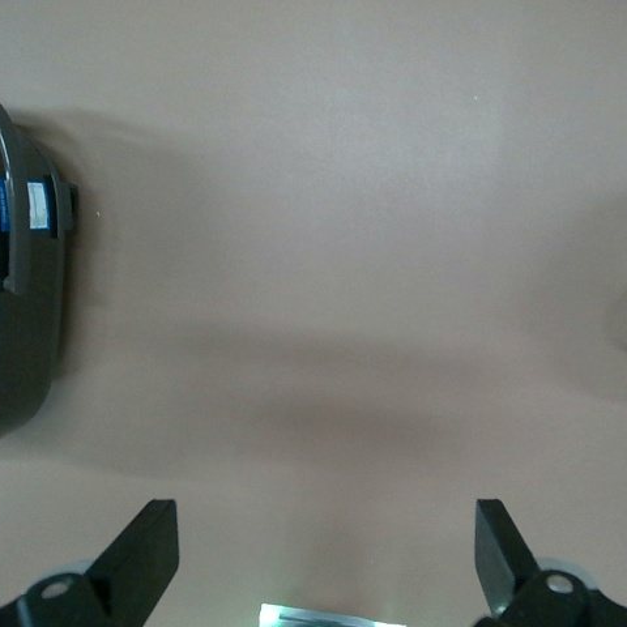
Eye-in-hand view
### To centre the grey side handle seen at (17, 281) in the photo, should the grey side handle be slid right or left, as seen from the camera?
Right.

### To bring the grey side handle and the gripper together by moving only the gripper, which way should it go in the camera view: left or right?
Left.

